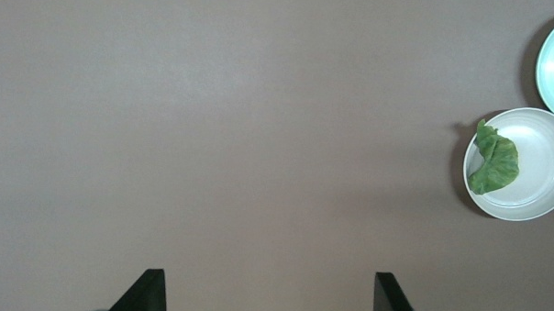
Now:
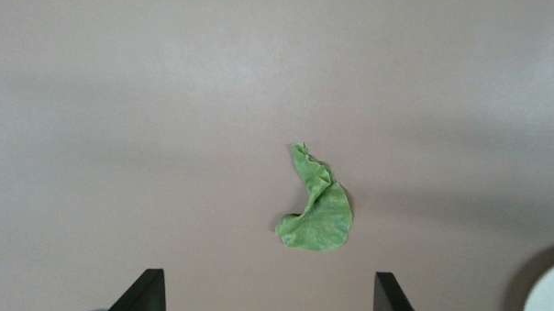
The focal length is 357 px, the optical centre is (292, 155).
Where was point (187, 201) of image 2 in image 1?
[207, 130]
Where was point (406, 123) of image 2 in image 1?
[365, 45]
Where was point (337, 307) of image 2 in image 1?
[333, 195]
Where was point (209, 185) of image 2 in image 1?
[223, 115]
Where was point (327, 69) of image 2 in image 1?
[304, 13]
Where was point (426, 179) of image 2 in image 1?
[385, 85]
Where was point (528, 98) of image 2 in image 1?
[444, 17]
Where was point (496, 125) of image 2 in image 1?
[426, 39]
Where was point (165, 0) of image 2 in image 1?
out of view
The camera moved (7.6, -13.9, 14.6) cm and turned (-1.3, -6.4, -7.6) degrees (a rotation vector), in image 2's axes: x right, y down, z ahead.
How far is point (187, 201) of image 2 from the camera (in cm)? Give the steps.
Match in image 1: (207, 130)
Lens distortion: small
Corrected for the turn = (207, 130) rotated by (1.3, 6.4, 7.6) degrees = (252, 114)
Shift in y = 114 - 201 = -87 px
Pixels from centre = 114 - 155 = -41 px
Depth = (focal length · move down - pixels from centre · move ahead) / shift = (357 · (-13.9) - (-41) · 14.6) / (-87) = (-4962.3 - (-598.6)) / (-87) = -4363.7 / (-87) = 50.2 cm
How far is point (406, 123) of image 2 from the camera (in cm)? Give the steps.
Match in image 1: (365, 45)
Lens distortion: small
Corrected for the turn = (365, 45) rotated by (1.3, 6.4, 7.6) degrees = (424, 46)
Shift in y = 46 - 123 = -77 px
Pixels from centre = 46 - 155 = -109 px
Depth = (focal length · move down - pixels from centre · move ahead) / shift = (357 · (-13.9) - (-109) · 14.6) / (-77) = (-4962.3 - (-1591.4)) / (-77) = -3370.9 / (-77) = 43.8 cm
